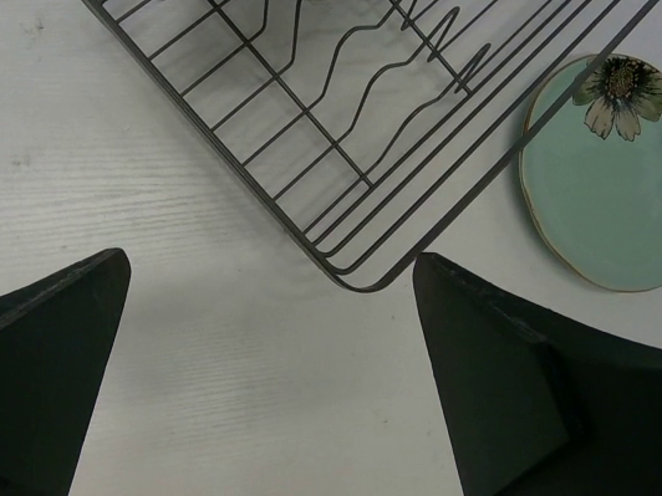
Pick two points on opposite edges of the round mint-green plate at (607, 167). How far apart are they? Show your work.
Actual span ≈ 18.7 cm
Edge pixels: (606, 66), (606, 287)
Span in pixels = 287 - 66 = 221 px
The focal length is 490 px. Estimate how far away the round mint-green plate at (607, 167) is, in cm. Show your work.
Distance from the camera = focal length * actual span / span in pixels = 490 * 18.7 / 221 = 41.5 cm
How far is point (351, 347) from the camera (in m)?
0.343
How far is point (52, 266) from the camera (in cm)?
30.3
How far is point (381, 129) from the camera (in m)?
0.359
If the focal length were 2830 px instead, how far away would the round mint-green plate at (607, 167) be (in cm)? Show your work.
Distance from the camera = focal length * actual span / span in pixels = 2830 * 18.7 / 221 = 239.5 cm
